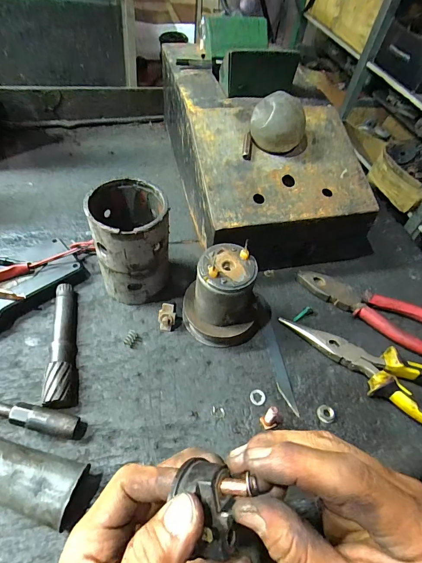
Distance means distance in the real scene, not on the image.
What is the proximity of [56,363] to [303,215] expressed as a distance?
0.870 ft

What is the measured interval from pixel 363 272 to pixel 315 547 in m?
0.31

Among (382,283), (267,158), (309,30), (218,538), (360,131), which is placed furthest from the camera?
(309,30)

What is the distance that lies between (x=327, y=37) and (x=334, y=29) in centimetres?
13.1

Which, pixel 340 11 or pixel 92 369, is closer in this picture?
pixel 92 369

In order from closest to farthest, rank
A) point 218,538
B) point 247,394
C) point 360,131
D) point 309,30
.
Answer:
point 218,538 → point 247,394 → point 360,131 → point 309,30

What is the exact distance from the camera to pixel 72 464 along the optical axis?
23.8 centimetres

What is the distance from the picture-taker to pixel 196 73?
0.42 metres

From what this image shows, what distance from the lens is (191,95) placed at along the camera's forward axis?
1.272 ft

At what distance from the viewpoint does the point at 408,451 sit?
28.1 cm

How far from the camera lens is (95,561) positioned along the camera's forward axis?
0.582 ft

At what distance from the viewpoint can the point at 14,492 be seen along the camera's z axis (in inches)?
8.74

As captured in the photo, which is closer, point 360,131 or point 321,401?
point 321,401

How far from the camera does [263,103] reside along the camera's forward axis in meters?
0.35

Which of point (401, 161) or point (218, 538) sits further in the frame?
point (401, 161)

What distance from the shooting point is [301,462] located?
15.5 centimetres

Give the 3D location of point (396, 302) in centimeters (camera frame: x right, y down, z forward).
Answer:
(20.1, 2.3, 36.2)

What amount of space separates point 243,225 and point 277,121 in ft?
0.36

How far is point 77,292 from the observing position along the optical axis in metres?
0.35

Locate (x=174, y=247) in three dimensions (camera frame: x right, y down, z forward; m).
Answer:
(-0.044, -0.040, 0.399)

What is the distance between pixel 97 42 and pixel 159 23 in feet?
1.62

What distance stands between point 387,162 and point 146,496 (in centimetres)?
139.7

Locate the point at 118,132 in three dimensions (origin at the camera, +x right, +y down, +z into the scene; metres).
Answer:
(-0.152, -0.247, 0.553)
